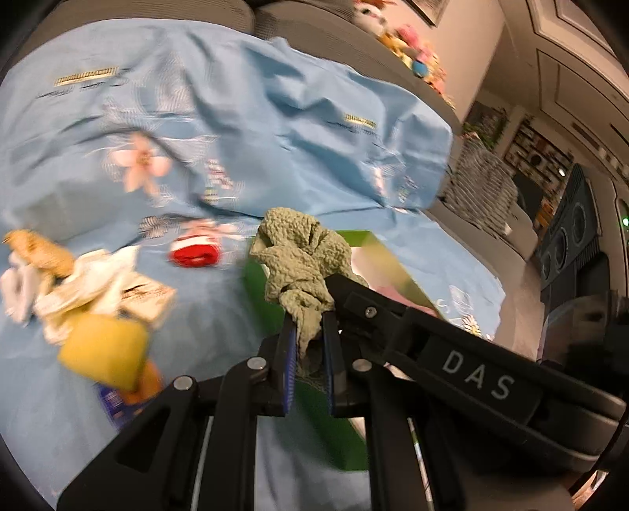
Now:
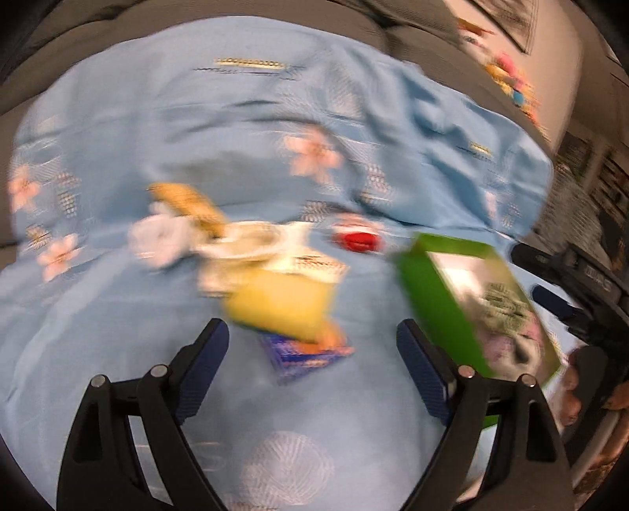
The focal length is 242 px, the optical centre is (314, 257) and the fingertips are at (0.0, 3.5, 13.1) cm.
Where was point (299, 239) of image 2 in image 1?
[130, 267]
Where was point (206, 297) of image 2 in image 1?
[54, 346]
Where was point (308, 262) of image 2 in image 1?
[135, 294]
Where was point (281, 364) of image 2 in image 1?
[113, 416]
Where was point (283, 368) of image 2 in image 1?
[115, 421]
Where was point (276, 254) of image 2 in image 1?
[104, 291]
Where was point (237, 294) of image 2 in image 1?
[64, 346]
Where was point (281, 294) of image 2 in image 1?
[95, 343]
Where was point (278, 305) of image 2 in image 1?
[93, 356]
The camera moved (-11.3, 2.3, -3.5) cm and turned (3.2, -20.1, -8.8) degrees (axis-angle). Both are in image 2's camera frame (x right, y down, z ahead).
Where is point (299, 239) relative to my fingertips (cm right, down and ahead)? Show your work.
Same point in image 1: (130, 267)
Lens distortion: too large to triangulate
Depth by eye ≈ 32.2 cm
Right of the camera = (x − centre x) × depth / focal length = (299 − 314) × 32.2 / 242 = -2.0 cm
Down from the camera = (y − centre y) × depth / focal length = (239 − 257) × 32.2 / 242 = -2.4 cm
Offset = (right, down, depth) − fingertips = (-2.0, -2.4, 32.2) − (0.0, 3.5, 13.1) = (-2.0, -5.9, 19.1) cm
Between the fingers? no
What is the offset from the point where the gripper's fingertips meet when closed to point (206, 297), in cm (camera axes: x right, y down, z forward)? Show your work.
Same point in image 1: (54, 346)
Lens distortion: too large to triangulate
Depth by eye ≈ 26.6 cm
Right of the camera ≈ -13.0 cm
Down from the camera ≈ 4.8 cm
Offset = (right, down, depth) − fingertips = (-13.0, 4.8, 26.6) − (0.0, 3.5, 13.1) = (-13.0, 1.3, 13.5) cm
Between the fingers? no
